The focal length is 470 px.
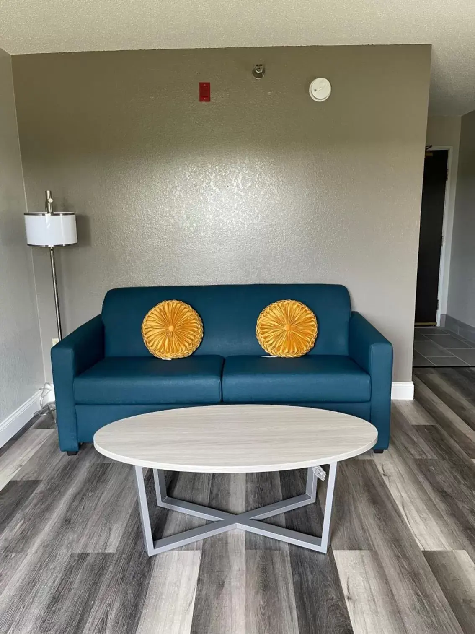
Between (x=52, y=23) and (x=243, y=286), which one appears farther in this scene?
(x=243, y=286)

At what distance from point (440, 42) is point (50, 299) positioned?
308 centimetres

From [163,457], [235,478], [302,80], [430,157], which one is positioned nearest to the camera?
[163,457]

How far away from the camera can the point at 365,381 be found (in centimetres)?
257

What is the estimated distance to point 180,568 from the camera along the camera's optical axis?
179 centimetres

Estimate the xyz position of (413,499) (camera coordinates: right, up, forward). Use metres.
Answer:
(0.83, -0.85, 2.22)

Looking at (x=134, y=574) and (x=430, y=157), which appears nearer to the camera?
(x=134, y=574)

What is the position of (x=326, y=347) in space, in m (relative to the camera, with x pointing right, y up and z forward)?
(0.58, -0.20, 3.08)

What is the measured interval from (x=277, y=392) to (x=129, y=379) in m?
0.82

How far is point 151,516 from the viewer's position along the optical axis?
2113mm

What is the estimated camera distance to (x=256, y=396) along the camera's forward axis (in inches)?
103

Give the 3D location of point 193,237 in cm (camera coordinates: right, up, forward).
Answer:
(-30, 55, 329)

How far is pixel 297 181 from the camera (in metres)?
3.19

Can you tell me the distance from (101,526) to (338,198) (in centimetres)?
242

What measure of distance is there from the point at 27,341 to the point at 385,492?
2.44 m

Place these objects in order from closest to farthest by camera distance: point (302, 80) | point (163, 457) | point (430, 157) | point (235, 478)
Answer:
point (163, 457)
point (235, 478)
point (302, 80)
point (430, 157)

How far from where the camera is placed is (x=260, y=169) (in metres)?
3.18

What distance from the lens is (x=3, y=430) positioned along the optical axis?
283cm

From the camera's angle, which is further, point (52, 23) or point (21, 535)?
point (52, 23)

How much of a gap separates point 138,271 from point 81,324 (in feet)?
1.87

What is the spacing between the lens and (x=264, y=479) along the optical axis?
2.42 metres

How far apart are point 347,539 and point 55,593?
113 cm

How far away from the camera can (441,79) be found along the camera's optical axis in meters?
3.69
